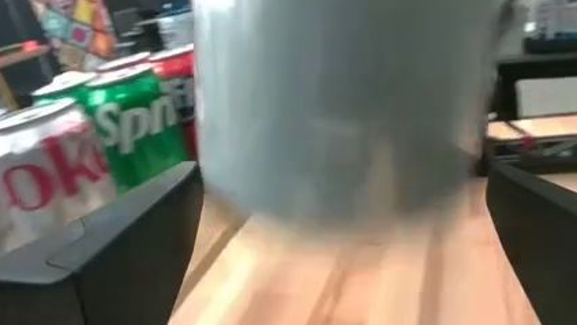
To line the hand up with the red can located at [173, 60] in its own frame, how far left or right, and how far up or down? 5.4 in left, 1.9 in down
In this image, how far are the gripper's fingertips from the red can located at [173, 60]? About 13.5 in
